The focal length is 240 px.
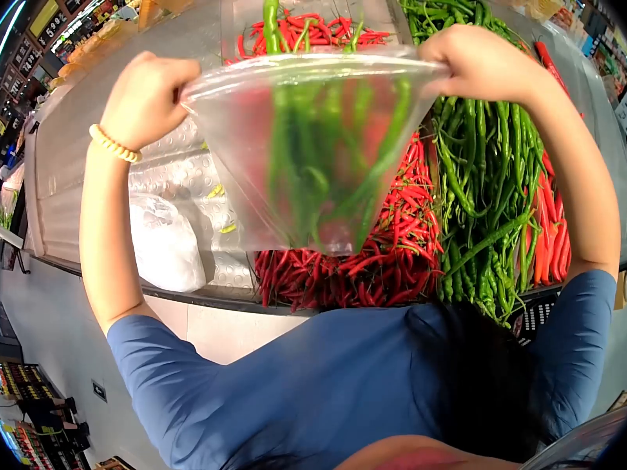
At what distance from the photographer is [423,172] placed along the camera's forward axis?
0.412 metres

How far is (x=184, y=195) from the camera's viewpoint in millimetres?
521

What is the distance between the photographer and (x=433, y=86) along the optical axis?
179 mm

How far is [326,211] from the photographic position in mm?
369

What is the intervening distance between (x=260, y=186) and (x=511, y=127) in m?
0.460

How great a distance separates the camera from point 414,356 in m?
0.200

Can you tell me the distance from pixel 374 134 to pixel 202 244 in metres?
0.450

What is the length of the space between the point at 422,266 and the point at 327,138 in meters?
0.302

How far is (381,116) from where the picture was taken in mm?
265

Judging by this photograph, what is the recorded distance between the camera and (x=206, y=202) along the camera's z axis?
0.522 meters

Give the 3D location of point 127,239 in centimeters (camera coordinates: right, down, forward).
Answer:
(-19.9, 0.7, 20.3)

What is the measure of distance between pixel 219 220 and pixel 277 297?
0.739 ft

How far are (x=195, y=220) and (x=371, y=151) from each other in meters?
0.436

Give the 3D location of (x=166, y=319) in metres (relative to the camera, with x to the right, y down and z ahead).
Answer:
(-1.111, 0.658, 1.508)

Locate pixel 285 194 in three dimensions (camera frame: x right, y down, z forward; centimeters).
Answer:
(-3.9, -5.7, 33.8)

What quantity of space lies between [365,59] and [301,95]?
0.099 meters

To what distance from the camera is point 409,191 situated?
1.336ft

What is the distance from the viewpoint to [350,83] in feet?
0.798
